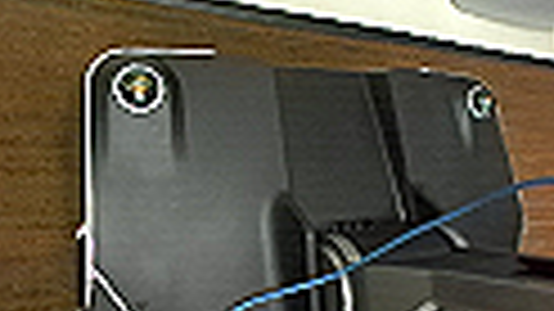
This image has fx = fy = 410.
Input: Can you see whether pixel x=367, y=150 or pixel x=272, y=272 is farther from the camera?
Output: Depth comparison of pixel x=367, y=150 and pixel x=272, y=272: the farther is pixel x=367, y=150.
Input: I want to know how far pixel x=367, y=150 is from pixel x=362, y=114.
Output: In the real scene, pixel x=367, y=150 and pixel x=362, y=114 are separated by 2.4 inches, point to point.
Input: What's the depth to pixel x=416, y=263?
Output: In camera coordinates, pixel x=416, y=263 has a depth of 14.7 inches.
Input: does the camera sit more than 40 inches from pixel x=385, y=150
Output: No.
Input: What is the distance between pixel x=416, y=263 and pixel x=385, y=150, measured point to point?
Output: distance from pixel x=416, y=263 to pixel x=385, y=150 is roughly 10.6 inches
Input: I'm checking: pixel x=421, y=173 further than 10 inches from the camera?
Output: Yes.
